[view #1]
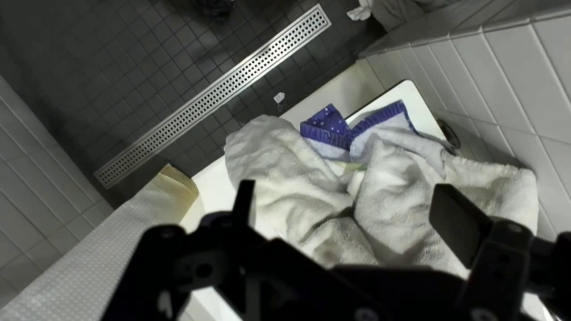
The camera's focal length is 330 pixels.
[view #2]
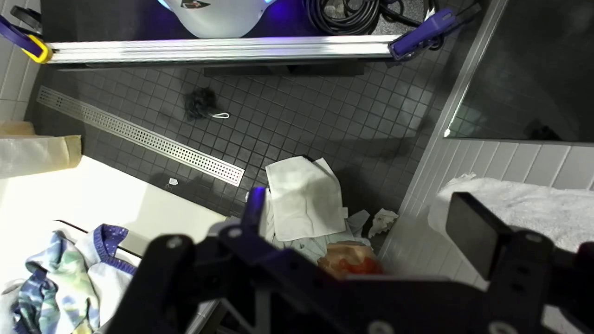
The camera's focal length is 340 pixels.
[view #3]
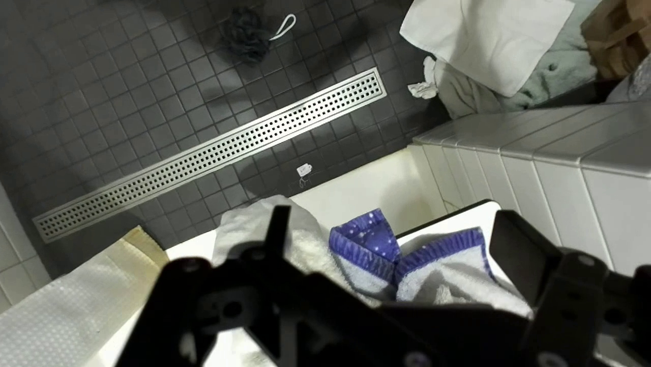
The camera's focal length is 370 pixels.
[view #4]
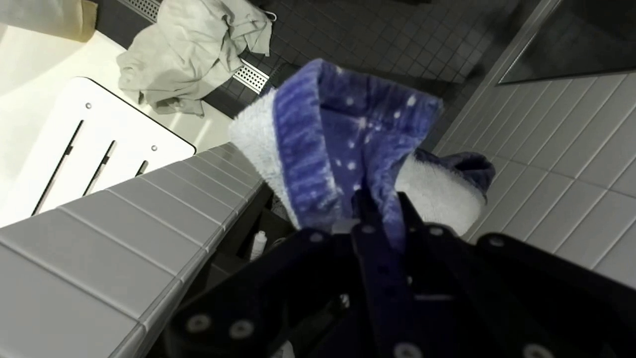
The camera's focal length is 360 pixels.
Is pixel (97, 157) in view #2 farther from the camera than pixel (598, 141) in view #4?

yes

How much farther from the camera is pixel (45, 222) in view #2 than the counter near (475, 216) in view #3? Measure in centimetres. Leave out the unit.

102.0

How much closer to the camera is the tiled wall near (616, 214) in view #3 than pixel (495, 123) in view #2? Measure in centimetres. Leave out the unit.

55.7

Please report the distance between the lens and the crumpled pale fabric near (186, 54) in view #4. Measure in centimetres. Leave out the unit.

132.5

